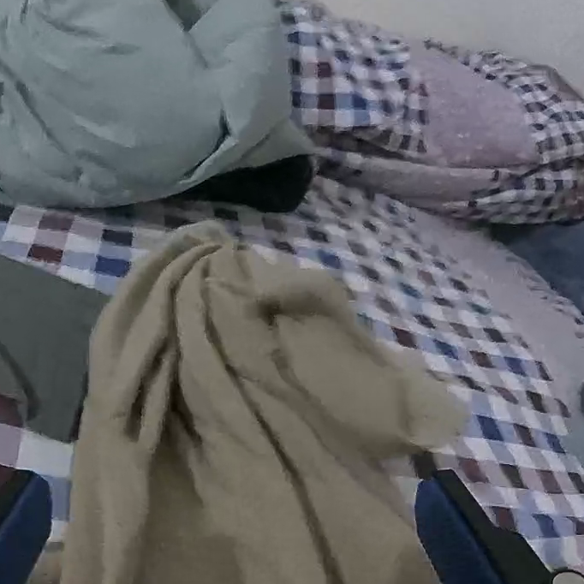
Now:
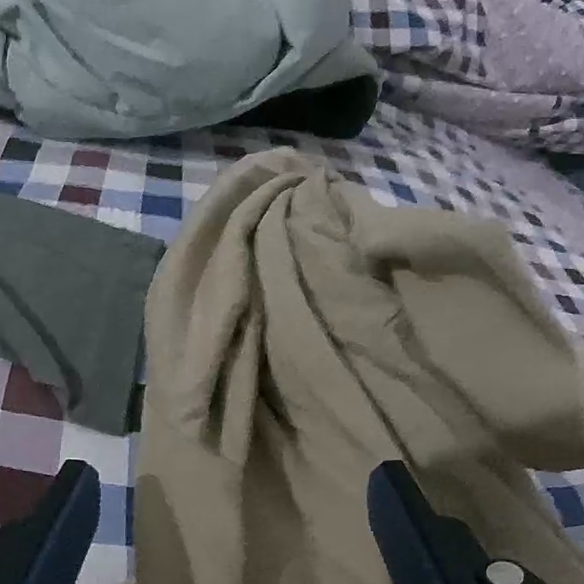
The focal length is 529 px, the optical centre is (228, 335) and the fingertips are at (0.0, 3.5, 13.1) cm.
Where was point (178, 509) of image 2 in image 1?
[101, 497]
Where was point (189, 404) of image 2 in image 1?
[116, 406]
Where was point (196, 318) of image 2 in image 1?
[126, 349]
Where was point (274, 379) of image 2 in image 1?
[184, 399]
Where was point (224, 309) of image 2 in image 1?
[148, 343]
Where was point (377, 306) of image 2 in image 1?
[263, 342]
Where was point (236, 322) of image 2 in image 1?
[156, 353]
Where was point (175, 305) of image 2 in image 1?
[111, 340]
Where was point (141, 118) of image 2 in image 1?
[99, 191]
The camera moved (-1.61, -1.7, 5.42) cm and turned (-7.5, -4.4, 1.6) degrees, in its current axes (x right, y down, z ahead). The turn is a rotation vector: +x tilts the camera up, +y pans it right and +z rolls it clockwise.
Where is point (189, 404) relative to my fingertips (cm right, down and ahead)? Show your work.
In image 1: (116, 406)
Lens distortion: small
With the camera's turn undone = (116, 406) rotated by (7.5, 4.4, -1.6) degrees = (160, 338)
Shift in y = 338 - 404 = -66 px
Pixels from centre = 338 - 335 = 3 px
Depth = (focal length · move down - pixels from centre · move ahead) / shift = (529 · (-1.7) - 3 · 5.42) / (-66) = (-899.3 - 16.26) / (-66) = -915.56 / (-66) = 13.9 cm
Right of the camera = (x - centre x) · depth / focal length = (189 - 228) · 13.9 / 529 = -1.0 cm
Down from the camera = (y - centre y) · depth / focal length = (404 - 335) · 13.9 / 529 = 1.8 cm
Offset = (right, down, depth) - fingertips = (-1.0, 1.8, 13.9) - (0.0, 3.5, 13.1) = (-1.0, -1.7, 0.8) cm
Between the fingers? maybe
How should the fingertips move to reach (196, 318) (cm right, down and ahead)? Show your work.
In image 1: (126, 349)
Lens distortion: small
With the camera's turn undone = (126, 349) rotated by (7.5, 4.4, -1.6) degrees = (167, 282)
Shift in y = 282 - 318 = -36 px
Pixels from centre = 282 - 335 = -53 px
Depth = (focal length · move down - pixels from centre · move ahead) / shift = (529 · (-1.7) - (-53) · 5.42) / (-36) = (-899.3 - (-287.26)) / (-36) = -612.04 / (-36) = 17.0 cm
Right of the camera = (x - centre x) · depth / focal length = (196 - 228) · 17.0 / 529 = -1.0 cm
Down from the camera = (y - centre y) · depth / focal length = (318 - 335) · 17.0 / 529 = -0.5 cm
Offset = (right, down, depth) - fingertips = (-1.0, -0.5, 17.0) - (0.0, 3.5, 13.1) = (-1.0, -4.0, 3.9) cm
Between the fingers? no
